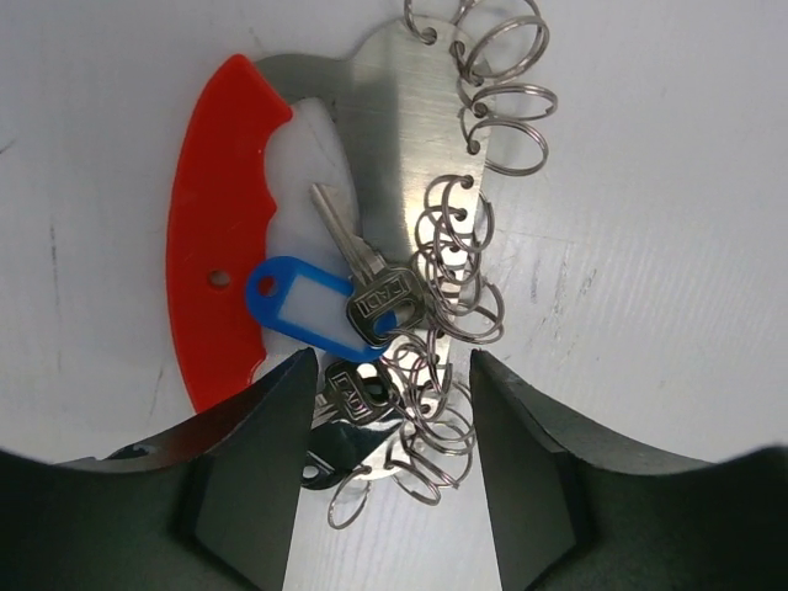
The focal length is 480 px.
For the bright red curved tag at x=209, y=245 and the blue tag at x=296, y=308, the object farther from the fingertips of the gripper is the bright red curved tag.
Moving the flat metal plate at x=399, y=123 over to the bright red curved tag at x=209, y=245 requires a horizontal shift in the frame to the left.
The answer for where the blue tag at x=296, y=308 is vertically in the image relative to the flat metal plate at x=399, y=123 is down.
